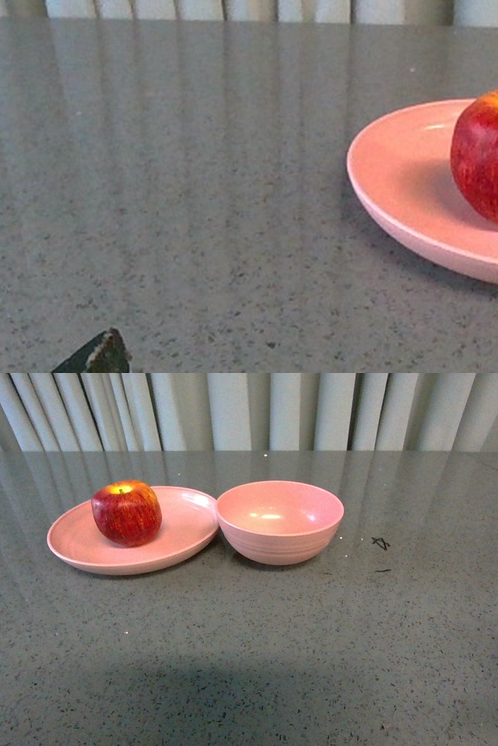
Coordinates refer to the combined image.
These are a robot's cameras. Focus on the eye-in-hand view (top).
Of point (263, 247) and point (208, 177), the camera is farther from point (208, 177).
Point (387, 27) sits 71.3 centimeters from the camera.
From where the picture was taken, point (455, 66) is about 59.5 centimeters away.
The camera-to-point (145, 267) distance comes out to 32.7 centimeters.
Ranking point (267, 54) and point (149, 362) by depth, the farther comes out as point (267, 54).
